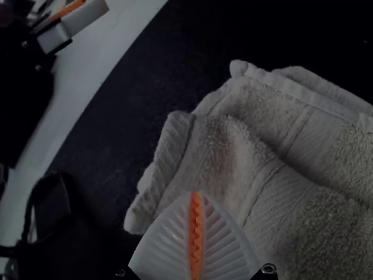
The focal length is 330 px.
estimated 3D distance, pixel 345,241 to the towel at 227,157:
7.6 cm
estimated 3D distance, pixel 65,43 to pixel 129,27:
35.2 cm
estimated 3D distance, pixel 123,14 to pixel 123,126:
32.5 cm
